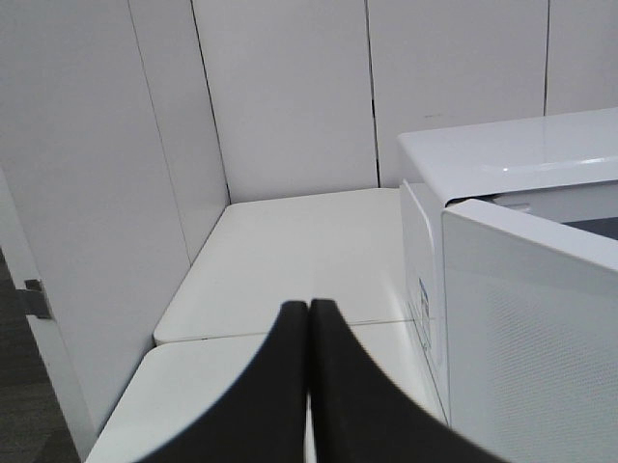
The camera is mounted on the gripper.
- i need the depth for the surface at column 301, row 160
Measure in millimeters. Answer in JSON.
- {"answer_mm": 1145}
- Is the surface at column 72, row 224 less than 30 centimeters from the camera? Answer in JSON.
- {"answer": false}
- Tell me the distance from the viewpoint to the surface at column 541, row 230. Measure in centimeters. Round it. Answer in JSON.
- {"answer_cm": 30}
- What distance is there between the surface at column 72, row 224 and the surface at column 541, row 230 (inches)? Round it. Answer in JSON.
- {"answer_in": 18}
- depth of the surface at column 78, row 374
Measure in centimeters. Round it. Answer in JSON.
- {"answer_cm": 50}
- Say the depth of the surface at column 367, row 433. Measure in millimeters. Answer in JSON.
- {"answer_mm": 65}
